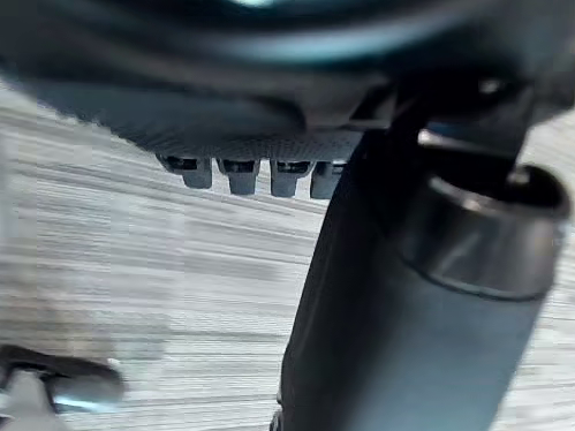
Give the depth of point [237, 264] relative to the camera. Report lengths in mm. ~634 mm
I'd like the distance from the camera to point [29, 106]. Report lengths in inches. ~19.2 in
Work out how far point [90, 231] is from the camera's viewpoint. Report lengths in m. ~0.520 m
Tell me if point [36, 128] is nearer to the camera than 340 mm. No
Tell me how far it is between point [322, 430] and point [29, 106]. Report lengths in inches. ~23.8 in
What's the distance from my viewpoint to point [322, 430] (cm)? ~5.4 cm
